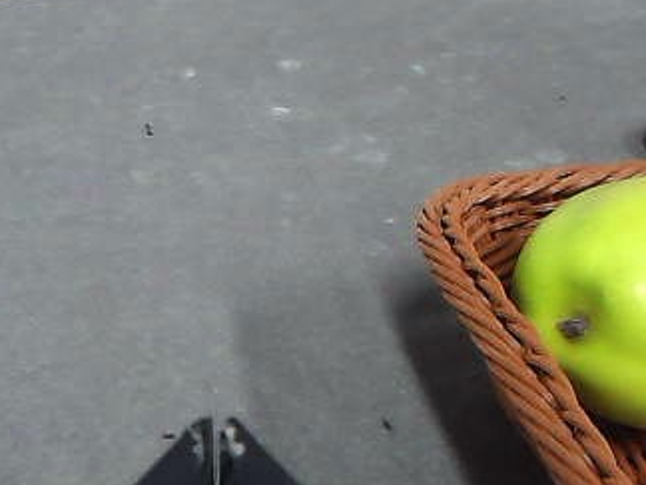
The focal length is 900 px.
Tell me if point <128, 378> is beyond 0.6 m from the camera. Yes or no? no
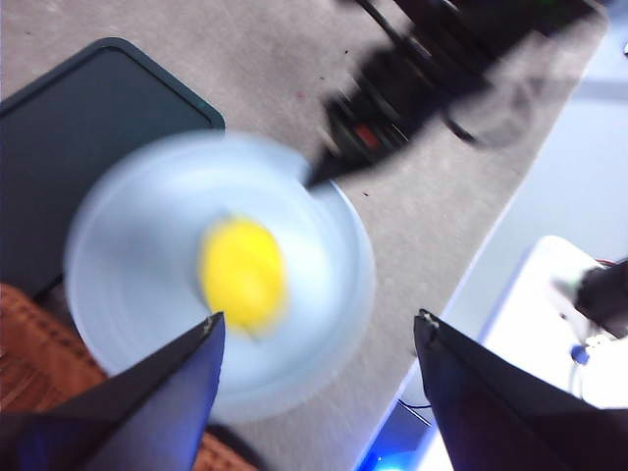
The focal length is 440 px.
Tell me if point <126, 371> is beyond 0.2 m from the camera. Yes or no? no
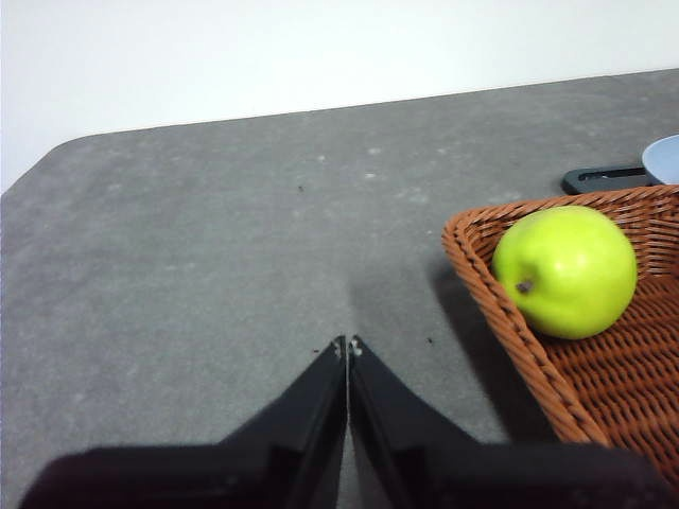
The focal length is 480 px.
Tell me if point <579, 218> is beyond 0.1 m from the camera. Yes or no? yes
